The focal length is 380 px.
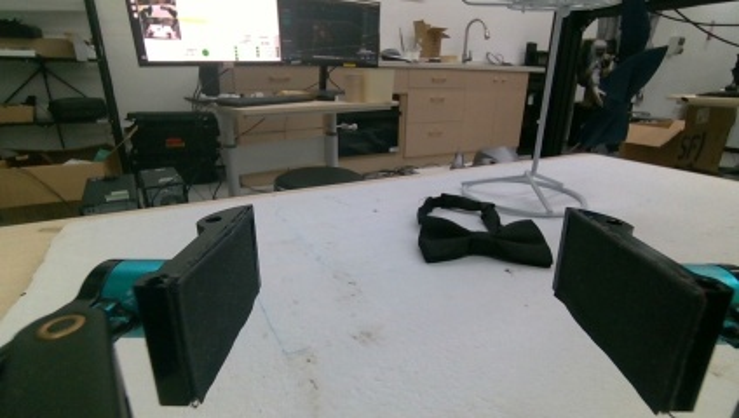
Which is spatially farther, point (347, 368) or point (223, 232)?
point (347, 368)

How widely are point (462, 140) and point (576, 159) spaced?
104.10 inches

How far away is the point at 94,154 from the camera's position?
2160 mm

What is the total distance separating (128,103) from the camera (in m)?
2.553

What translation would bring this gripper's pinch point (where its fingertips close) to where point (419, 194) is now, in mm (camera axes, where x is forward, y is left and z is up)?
(336, -49, 25)

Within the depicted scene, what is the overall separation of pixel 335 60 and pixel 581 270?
6.549ft

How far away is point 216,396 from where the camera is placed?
0.167 metres

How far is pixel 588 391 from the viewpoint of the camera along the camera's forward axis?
17.3cm

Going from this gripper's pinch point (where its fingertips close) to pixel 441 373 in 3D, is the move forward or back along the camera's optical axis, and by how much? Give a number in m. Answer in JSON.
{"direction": "forward", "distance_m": 0.068}

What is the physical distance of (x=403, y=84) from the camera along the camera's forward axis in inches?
110.67

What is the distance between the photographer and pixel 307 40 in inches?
72.02

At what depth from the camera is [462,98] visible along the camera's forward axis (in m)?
3.060

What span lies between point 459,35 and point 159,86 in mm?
2335

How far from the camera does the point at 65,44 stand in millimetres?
2128

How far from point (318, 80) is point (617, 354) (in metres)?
2.627

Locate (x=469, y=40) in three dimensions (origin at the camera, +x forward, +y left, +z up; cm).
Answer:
(318.2, -84.3, 142.0)

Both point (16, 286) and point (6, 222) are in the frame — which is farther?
point (6, 222)

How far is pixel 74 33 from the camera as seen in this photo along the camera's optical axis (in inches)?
89.59

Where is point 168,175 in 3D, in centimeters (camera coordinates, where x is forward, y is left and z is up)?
(162.6, 87.0, 14.7)

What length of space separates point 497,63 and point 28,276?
362.9cm

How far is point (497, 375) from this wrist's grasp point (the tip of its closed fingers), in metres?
0.112

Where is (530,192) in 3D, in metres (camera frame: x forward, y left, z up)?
(0.462, -0.197, 0.020)

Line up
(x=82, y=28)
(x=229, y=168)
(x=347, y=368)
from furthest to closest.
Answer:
(x=82, y=28) → (x=229, y=168) → (x=347, y=368)

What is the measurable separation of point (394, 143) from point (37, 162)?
224.8 cm

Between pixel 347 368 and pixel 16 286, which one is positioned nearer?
pixel 347 368

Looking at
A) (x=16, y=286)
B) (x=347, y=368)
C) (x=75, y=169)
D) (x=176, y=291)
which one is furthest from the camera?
(x=75, y=169)

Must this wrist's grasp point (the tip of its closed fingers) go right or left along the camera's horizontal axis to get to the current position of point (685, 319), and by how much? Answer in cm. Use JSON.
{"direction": "right", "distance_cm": 4.0}
